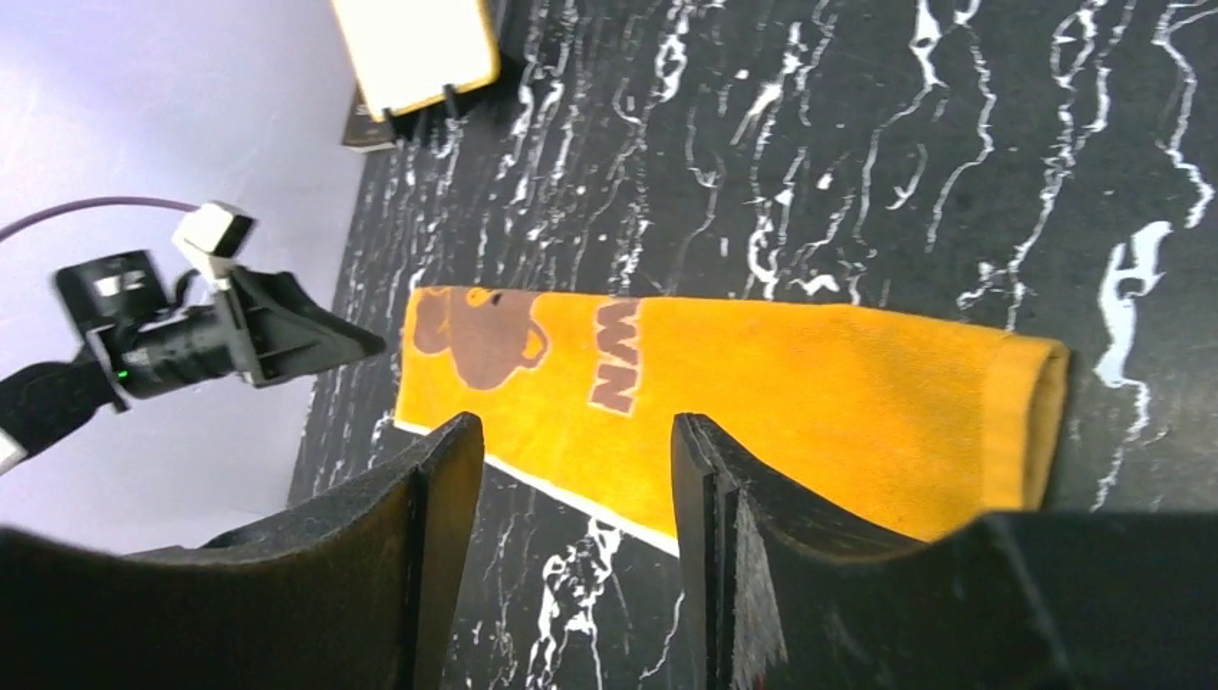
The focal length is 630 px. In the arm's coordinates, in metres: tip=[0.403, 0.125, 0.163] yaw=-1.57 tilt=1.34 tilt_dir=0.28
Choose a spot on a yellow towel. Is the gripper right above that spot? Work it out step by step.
Yellow towel: pixel (894, 406)
Spot straight below the gripper: (862, 470)
Offset right in the image ≈ 0.017 m
Offset up in the image ≈ 0.022 m
Image right, in the arm's axes = (cos(yaw), sin(yaw)) = (cos(-1.57), sin(-1.57)) = (0.001, -1.000)
Image up, in the arm's axes = (-sin(yaw), cos(yaw)) = (1.000, 0.001)
Move = offset right × image right + offset up × image up = 0.017 × (0.001, -1.000) + 0.022 × (1.000, 0.001) = (0.022, -0.017) m
New position = tip + move = (0.403, 0.125) + (0.022, -0.017) = (0.425, 0.108) m
Distance to move = √(0.022² + (-0.017)²) = 0.028 m
Lined up (within 0.02 m)? 0.028 ≥ 0.02, so no
